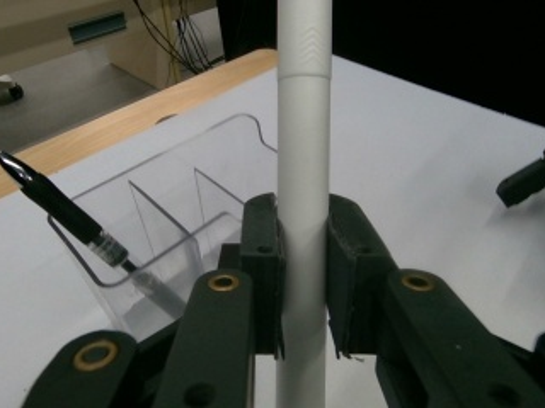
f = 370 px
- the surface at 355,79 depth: 49.3 cm.
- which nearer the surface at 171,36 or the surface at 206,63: The surface at 171,36.
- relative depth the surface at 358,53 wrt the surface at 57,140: 52.7 cm.
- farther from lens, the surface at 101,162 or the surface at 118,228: The surface at 101,162.
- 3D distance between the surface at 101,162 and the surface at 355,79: 33.3 cm.
